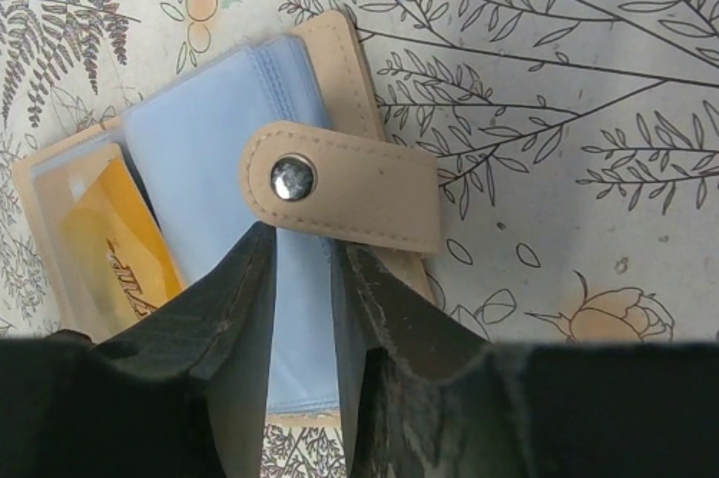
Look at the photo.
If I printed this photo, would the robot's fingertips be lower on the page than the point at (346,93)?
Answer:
Yes.
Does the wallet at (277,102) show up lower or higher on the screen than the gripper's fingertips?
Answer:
Higher.
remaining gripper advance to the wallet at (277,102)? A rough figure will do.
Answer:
~3 cm.
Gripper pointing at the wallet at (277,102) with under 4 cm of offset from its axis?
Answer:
Yes.
